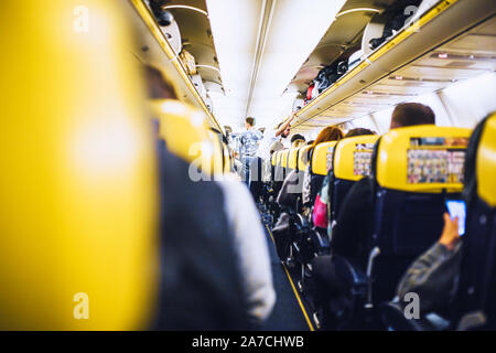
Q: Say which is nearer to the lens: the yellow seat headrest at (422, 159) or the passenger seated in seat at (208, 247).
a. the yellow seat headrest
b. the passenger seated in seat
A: b.
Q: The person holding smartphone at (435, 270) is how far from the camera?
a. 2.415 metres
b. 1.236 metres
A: b.
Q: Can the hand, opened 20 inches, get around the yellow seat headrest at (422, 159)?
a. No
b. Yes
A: b.
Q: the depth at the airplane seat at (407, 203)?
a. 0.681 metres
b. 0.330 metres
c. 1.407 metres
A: c.
